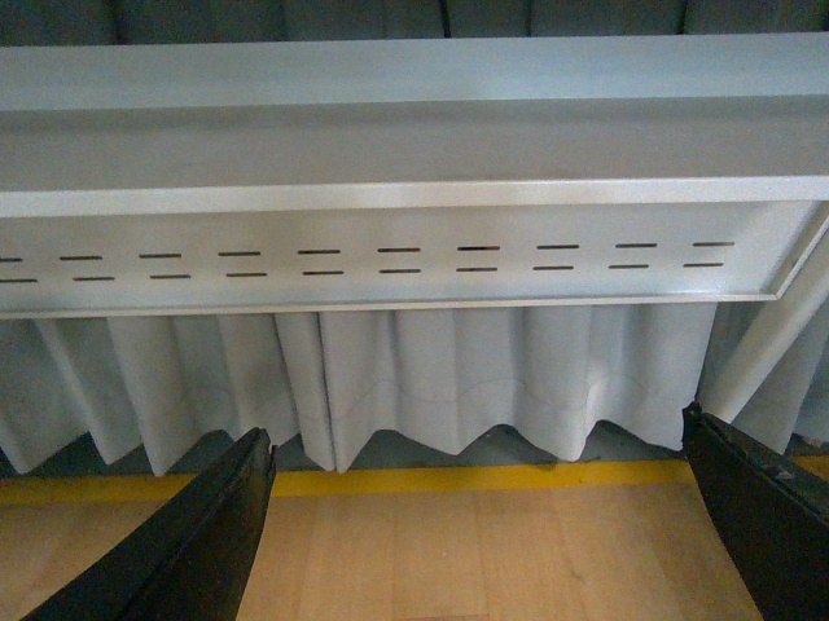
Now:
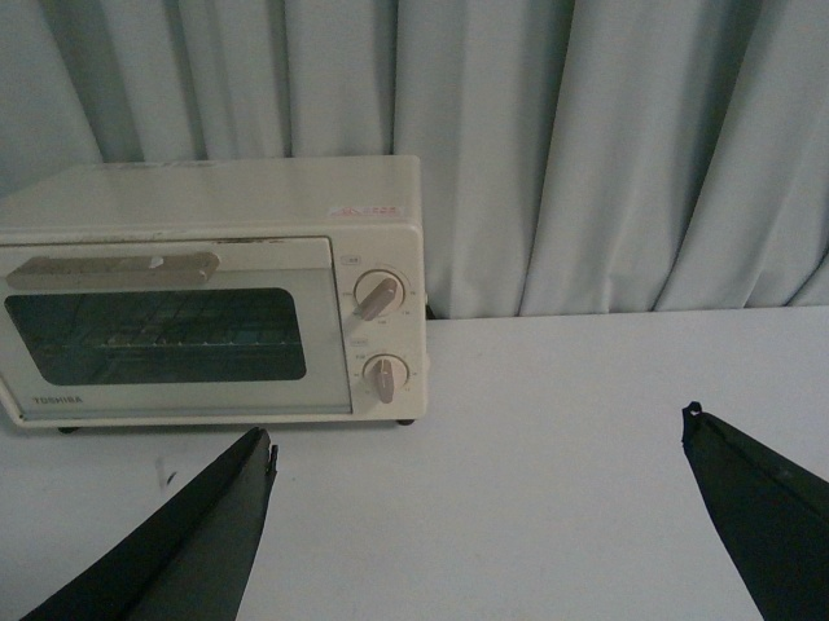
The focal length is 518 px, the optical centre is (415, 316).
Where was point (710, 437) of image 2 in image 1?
on the gripper
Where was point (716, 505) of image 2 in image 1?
on the gripper
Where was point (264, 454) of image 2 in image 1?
on the gripper
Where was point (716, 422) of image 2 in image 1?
on the gripper
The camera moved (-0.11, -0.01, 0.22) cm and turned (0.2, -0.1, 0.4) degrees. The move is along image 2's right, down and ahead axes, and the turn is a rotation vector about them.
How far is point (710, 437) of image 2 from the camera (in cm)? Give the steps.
In image 1: it moves with the camera, so can't triangulate
Estimated depth ≈ 9.3 cm
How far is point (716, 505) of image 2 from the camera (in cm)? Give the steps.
In image 1: it moves with the camera, so can't triangulate
Estimated depth ≈ 9.2 cm
